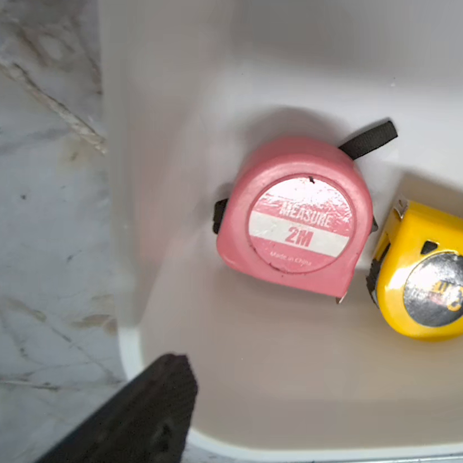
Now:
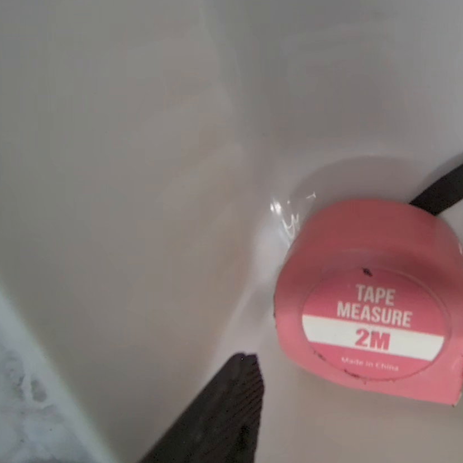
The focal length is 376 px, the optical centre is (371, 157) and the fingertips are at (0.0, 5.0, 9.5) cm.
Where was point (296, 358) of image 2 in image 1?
[231, 255]
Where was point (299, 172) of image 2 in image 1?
[258, 100]
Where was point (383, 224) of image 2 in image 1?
[323, 152]
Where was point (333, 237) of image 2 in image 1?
[289, 152]
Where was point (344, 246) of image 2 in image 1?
[296, 159]
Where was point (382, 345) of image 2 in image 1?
[305, 242]
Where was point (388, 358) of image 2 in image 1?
[306, 253]
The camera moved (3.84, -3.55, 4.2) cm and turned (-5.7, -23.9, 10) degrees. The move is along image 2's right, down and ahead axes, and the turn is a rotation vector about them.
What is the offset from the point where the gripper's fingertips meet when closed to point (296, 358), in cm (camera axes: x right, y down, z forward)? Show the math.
Same point in image 1: (231, 255)
Lens distortion: small
With the camera's turn undone = (231, 255) rotated by (5.7, 23.9, -10) degrees = (409, 219)
Parallax in y = 219 - 358 = -139 px
Pixels from centre = 219 - 157 = 62 px
Depth = (focal length × move down - pixels from centre × move ahead) / parallax = (376 × (-3.55) - 62 × 4.2) / (-139) = (-1334.8 - 260.4) / (-139) = -1595.2 / (-139) = 11.5 cm
Right of the camera ≈ -2.3 cm
Down from the camera ≈ 5.8 cm
From the fingertips = (right, down, depth) - fingertips = (-2.3, 5.8, 11.5) - (0.0, 5.0, 9.5) = (-2.3, 0.8, 2.0) cm
If I closed now, would that point be between the fingertips? maybe
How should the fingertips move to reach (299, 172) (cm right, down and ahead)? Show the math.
Same point in image 1: (258, 100)
Lens distortion: small
With the camera's turn undone = (258, 100) rotated by (5.7, 23.9, -10) degrees = (406, 70)
Parallax in x = 406 - 299 = 107 px
Pixels from centre = 406 - 371 = 35 px
Depth = (focal length × move right - pixels from centre × move ahead) / parallax = (376 × 3.84 - 35 × 4.2) / 107 = (1443.84 - 147) / 107 = 1296.84 / 107 = 12.1 cm
Right of the camera = (x - centre x) × depth / focal length = (299 - 371) × 12.1 / 376 = -2.3 cm
Down from the camera = (y - centre y) × depth / focal length = (172 - 157) × 12.1 / 376 = 0.5 cm
From the fingertips = (right, down, depth) - fingertips = (-2.3, 0.5, 12.1) - (0.0, 5.0, 9.5) = (-2.3, -4.5, 2.6) cm
If I closed now, would that point be between the fingertips? no
